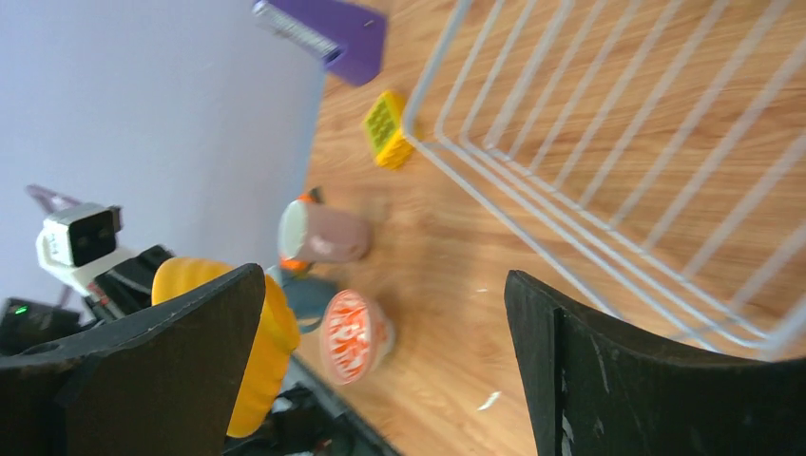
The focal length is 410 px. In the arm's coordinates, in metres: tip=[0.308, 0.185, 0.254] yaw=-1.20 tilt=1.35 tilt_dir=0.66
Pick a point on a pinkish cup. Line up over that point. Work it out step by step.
Pinkish cup: pixel (326, 235)
Spot straight below the gripper: (655, 316)
Error right in the picture ~ -0.345 m
Error up in the picture ~ 0.132 m
Picture right, in the arm's axes = (cos(yaw), sin(yaw)) = (cos(-1.20), sin(-1.20)) = (0.362, -0.932)
Picture up, in the arm's axes = (-sin(yaw), cos(yaw)) = (0.932, 0.362)
Move = error right * picture right + error up * picture up = -0.345 * (0.362, -0.932) + 0.132 * (0.932, 0.362) = (-0.002, 0.369) m
New position = tip + move = (0.308, 0.185) + (-0.002, 0.369) = (0.306, 0.554) m
Length of the move = sqrt((-0.002)**2 + 0.369**2) = 0.369 m
Lined up to begin with (within 0.02 m)? 0.369 >= 0.02, so no
